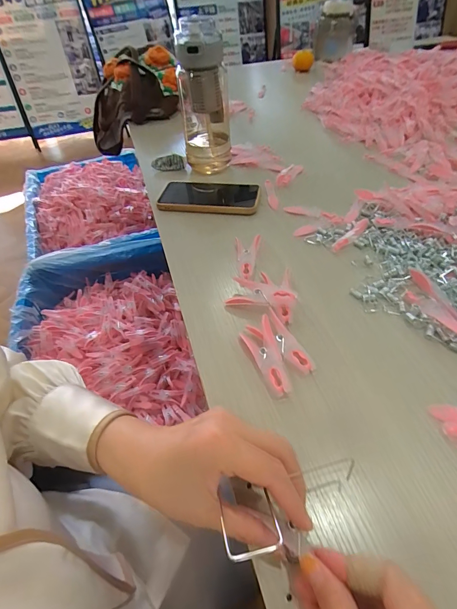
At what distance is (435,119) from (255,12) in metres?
1.891

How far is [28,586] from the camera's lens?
0.590ft

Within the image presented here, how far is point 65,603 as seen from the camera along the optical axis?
199mm

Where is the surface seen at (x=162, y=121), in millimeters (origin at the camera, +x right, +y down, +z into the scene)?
(-148, -414, 763)

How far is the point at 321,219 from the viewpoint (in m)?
0.476

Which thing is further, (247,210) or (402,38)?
(402,38)

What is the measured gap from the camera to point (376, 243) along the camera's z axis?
0.433 m

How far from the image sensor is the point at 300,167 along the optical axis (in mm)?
584

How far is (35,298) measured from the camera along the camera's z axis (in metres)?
0.940

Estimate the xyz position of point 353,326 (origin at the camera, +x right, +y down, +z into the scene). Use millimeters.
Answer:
(134, 24, 363)

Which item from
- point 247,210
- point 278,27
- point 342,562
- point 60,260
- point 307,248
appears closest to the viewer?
point 342,562

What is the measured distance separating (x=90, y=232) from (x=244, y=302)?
0.880 metres

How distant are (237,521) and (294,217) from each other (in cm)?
38.9

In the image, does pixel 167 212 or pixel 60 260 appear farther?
pixel 60 260

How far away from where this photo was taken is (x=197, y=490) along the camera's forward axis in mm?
219

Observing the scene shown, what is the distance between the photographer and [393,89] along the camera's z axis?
71.8 centimetres

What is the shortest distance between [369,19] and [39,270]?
7.806 ft

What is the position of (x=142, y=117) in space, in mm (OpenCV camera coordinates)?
(-202, -441, 795)

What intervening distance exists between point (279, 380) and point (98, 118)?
815 mm

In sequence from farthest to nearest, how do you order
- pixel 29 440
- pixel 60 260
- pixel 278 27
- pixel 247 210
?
pixel 278 27 → pixel 60 260 → pixel 247 210 → pixel 29 440

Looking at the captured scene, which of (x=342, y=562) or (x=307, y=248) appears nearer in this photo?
(x=342, y=562)

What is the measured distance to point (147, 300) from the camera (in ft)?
3.043

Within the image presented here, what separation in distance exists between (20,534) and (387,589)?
7.90 inches
